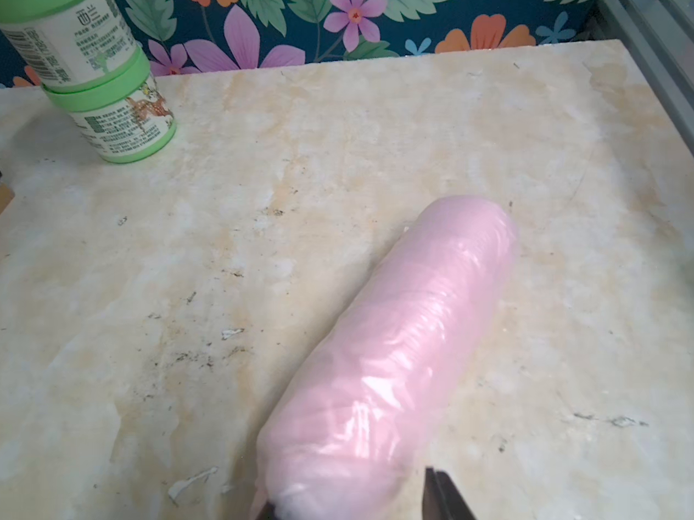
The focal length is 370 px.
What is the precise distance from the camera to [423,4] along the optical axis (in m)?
0.371

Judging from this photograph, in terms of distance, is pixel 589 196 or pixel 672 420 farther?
pixel 589 196

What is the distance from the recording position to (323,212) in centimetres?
23.8

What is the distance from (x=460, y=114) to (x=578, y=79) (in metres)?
0.102

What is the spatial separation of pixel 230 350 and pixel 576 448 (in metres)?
0.163

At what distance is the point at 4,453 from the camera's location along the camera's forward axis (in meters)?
0.175

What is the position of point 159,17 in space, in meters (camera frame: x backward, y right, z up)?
(-0.406, -0.191, 0.233)

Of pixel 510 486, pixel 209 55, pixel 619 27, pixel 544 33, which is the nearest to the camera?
pixel 510 486

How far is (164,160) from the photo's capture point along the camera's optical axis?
0.291 m

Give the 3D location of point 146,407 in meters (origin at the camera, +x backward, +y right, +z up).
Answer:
(-0.178, -0.095, -0.066)

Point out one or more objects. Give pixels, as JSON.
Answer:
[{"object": "pink roll", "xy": [390, 349]}]

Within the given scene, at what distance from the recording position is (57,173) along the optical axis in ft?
0.986

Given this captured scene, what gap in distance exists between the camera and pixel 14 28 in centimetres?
22.8

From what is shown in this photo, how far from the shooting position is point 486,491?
13.7cm

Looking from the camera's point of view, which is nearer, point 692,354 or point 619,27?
point 692,354

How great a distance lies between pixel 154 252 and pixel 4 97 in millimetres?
296

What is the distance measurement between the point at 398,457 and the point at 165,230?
0.682 ft

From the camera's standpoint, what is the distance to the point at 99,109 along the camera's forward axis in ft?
0.864
